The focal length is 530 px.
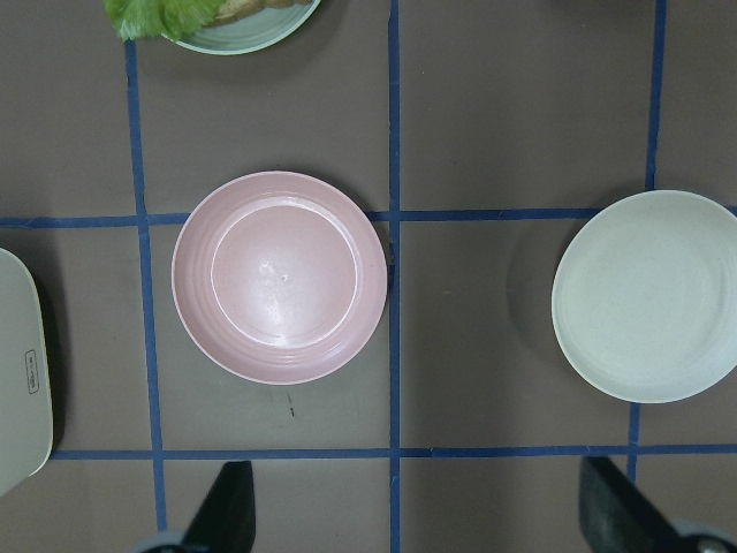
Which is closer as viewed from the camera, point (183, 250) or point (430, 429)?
point (183, 250)

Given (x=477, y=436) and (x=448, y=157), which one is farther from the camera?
(x=477, y=436)

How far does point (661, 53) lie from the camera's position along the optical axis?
1.615 feet

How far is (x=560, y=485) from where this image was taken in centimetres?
55.1

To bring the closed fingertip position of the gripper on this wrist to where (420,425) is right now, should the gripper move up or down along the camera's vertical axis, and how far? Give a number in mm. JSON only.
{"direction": "down", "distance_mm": 92}

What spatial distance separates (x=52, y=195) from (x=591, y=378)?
0.55 meters

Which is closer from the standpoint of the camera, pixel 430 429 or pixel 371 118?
pixel 371 118

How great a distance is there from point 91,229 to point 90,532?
1.052 feet

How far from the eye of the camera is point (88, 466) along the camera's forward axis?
552 mm

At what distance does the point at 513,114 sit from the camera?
50.1cm

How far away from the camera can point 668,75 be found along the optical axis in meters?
0.49

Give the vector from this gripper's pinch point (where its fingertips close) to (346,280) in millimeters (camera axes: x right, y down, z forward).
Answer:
(-37, -56, 362)

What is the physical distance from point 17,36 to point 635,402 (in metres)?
0.69

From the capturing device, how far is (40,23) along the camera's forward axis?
491mm

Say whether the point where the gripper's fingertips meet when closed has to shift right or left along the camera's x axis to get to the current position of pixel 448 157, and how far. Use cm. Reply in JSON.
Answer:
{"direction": "right", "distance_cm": 6.1}

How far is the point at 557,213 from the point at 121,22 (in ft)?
1.40

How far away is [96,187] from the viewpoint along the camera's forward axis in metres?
0.51

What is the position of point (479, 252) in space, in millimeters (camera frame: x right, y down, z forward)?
(105, -25, 519)

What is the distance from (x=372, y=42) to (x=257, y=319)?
0.28 meters

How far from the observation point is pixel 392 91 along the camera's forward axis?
0.50m

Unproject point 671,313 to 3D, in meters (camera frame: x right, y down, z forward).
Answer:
(0.292, 0.034, 0.519)

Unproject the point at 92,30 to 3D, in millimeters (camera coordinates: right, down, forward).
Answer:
(-258, -229, 492)

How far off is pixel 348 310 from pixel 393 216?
0.335 ft

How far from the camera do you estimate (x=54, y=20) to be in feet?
1.61

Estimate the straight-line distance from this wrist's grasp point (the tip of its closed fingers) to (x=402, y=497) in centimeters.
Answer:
42.9
